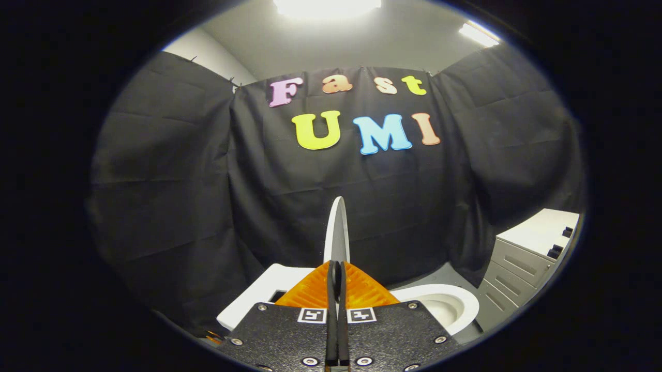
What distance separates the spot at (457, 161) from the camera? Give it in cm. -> About 106.8 centimetres.
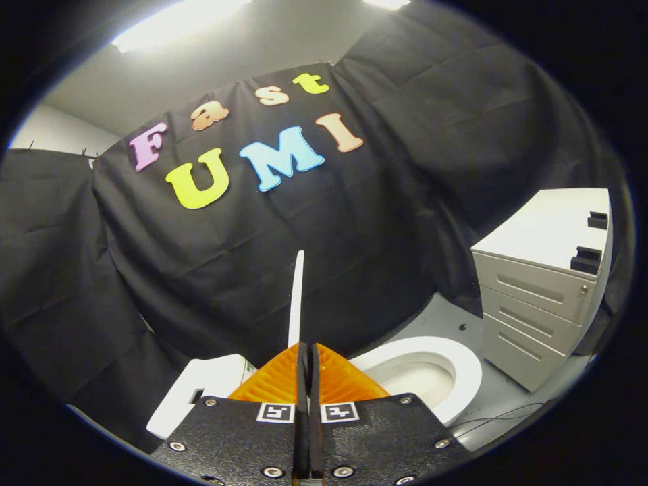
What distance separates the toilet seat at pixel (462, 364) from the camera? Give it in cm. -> About 32.6 centimetres.
